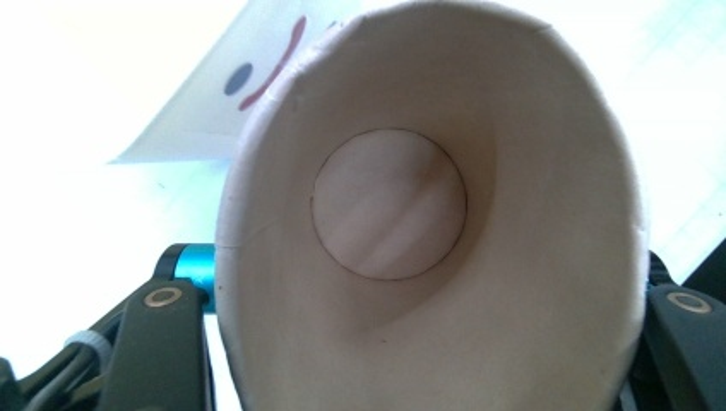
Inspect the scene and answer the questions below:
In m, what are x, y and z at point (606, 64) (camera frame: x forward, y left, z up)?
(0.238, -0.157, 0.091)

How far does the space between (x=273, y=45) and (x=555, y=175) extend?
0.351ft

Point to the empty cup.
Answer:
(389, 206)

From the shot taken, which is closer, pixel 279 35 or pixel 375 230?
pixel 279 35

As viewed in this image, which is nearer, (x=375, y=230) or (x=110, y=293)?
(x=375, y=230)

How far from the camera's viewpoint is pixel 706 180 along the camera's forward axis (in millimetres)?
244

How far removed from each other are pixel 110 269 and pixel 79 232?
32 mm

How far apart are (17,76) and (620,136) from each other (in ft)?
1.074

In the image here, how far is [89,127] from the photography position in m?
0.241

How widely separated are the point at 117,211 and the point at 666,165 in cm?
36.5

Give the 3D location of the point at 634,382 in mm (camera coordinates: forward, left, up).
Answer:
(61, -45, -29)

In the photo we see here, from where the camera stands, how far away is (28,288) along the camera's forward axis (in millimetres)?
250

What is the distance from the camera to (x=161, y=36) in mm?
236

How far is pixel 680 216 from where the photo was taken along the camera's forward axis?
0.246m

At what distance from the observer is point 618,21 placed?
23.5cm

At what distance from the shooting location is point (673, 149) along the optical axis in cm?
24.2

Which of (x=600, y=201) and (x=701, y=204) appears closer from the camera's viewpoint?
(x=600, y=201)

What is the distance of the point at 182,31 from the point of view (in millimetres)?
235
